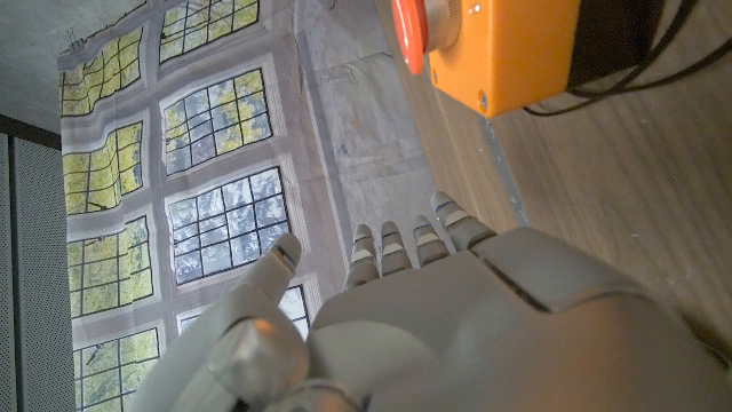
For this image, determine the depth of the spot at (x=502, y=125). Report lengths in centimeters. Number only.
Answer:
21.3
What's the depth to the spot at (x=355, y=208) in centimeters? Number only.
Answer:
49.2
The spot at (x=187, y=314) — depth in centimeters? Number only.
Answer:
51.0
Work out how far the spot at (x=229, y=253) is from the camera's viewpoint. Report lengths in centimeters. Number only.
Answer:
51.0
